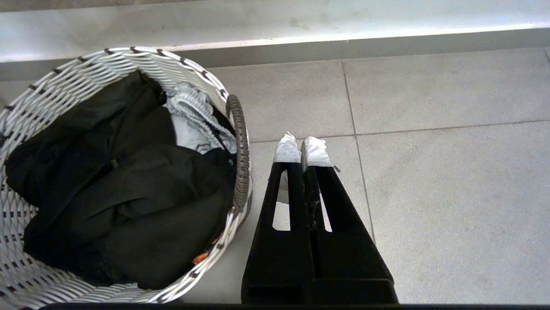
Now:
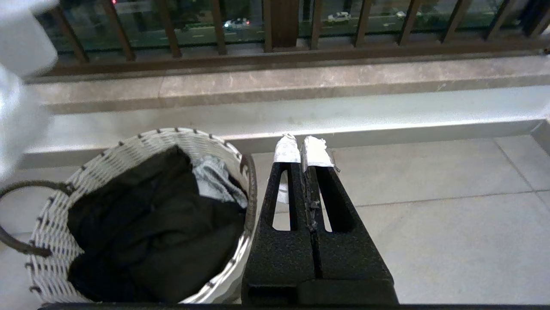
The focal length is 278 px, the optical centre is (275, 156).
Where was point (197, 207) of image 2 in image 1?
[171, 163]
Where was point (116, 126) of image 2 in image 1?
[61, 29]
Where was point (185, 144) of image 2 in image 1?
[151, 69]
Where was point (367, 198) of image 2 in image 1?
[380, 124]
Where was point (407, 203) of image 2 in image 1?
[425, 130]
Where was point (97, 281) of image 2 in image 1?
[60, 254]
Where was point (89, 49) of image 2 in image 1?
out of view
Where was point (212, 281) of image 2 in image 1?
[196, 270]
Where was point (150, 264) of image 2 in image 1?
[118, 240]
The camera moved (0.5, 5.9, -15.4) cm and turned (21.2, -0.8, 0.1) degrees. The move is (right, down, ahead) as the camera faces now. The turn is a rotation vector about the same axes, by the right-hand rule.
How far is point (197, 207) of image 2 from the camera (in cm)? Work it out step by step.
Match in image 1: (171, 163)
Lens distortion: small
Corrected for the turn = (171, 163) rotated by (-21.2, 0.8, -0.1) degrees = (167, 272)
Disparity in y = 272 - 207 = 65 px
Pixels from centre = 272 - 156 = 116 px
Depth = (focal length · move down - pixels from centre · move ahead) / disparity = (278 · 5.9 - 116 · (-15.4)) / 65 = (1640.2 - (-1786.4)) / 65 = 3426.6 / 65 = 52.7 cm
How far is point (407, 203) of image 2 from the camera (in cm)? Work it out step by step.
Match in image 1: (425, 130)
Lens distortion: small
Corrected for the turn = (425, 130) rotated by (-21.2, 0.8, -0.1) degrees = (435, 235)
Disparity in y = 235 - 203 = 32 px
Pixels from centre = 235 - 156 = 79 px
Depth = (focal length · move down - pixels from centre · move ahead) / disparity = (278 · 5.9 - 79 · (-15.4)) / 32 = (1640.2 - (-1216.6)) / 32 = 2856.8 / 32 = 89.3 cm
